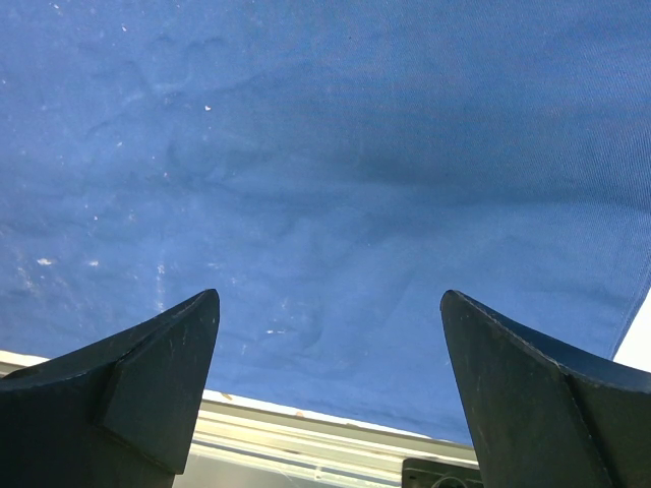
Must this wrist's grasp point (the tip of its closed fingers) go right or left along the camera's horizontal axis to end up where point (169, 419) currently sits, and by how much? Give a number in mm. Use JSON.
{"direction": "left", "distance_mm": 41}

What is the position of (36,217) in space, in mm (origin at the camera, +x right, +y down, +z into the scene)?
(-203, -23, 269)

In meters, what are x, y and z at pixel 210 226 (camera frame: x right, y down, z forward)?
(-0.074, -0.015, 0.241)

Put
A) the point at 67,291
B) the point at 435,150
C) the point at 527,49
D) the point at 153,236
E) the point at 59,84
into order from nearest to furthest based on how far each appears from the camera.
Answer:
the point at 527,49
the point at 435,150
the point at 59,84
the point at 153,236
the point at 67,291

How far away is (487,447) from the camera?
0.344 ft

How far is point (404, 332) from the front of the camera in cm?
25.7

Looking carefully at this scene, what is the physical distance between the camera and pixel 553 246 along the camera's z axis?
194mm

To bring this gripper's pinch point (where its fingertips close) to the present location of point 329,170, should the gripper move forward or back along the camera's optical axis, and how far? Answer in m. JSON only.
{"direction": "forward", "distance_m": 0.046}

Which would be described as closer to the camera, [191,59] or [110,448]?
[110,448]

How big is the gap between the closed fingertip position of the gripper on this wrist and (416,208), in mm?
75

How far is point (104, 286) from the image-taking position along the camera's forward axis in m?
0.30

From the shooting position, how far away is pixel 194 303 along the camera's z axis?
0.12 m

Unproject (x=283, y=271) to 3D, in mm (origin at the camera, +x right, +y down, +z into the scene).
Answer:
(-31, 13, 251)

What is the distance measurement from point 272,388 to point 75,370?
267 millimetres

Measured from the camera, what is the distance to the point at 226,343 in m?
0.31

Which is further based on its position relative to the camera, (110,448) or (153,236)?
(153,236)

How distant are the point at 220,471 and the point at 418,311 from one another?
0.36 m

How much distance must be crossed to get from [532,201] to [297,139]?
0.11 meters

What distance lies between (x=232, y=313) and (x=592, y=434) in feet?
0.83

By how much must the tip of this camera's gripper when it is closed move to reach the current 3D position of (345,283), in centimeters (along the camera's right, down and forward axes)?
(0.8, 0.2, 9.5)

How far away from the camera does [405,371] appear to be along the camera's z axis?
10.82 inches

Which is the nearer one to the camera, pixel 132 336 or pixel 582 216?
pixel 132 336

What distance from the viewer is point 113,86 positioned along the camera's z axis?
7.79 inches

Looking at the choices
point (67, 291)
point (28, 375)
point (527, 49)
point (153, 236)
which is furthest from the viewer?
point (67, 291)

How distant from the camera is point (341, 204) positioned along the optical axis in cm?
20.7

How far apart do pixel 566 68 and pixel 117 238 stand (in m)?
0.27

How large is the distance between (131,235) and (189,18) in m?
0.14
